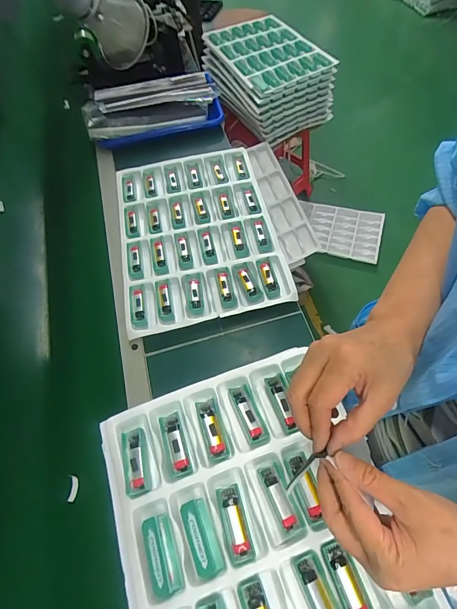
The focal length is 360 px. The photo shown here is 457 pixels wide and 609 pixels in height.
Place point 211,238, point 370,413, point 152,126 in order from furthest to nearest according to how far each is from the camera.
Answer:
point 152,126 → point 211,238 → point 370,413

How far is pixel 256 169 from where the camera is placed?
1.279m

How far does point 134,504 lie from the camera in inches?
17.06

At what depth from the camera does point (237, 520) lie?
16.33 inches

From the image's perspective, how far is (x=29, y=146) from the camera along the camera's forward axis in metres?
1.322

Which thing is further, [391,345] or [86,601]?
[86,601]

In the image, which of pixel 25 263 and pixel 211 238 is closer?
pixel 211 238

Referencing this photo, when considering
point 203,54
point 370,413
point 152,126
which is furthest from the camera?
point 203,54

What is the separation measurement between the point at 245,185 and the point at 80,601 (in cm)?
101.1

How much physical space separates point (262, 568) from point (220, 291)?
43.2cm

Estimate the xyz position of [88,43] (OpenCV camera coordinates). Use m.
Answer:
(-0.363, -0.679, 0.977)

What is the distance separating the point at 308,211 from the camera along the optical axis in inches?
67.18

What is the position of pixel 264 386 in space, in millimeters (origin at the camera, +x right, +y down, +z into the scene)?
(53, 120, 511)

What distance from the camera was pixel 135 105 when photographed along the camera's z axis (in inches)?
36.61

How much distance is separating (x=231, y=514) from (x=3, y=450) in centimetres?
70.2

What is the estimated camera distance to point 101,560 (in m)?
0.866

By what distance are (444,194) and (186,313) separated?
43.7 centimetres

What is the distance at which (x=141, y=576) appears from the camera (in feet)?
1.309

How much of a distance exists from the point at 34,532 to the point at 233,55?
1.507 metres

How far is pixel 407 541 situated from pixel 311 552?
0.201m

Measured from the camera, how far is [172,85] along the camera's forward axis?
3.084ft

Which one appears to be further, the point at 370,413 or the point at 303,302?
the point at 303,302

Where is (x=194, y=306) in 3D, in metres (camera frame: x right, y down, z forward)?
(-0.061, 0.004, 0.660)
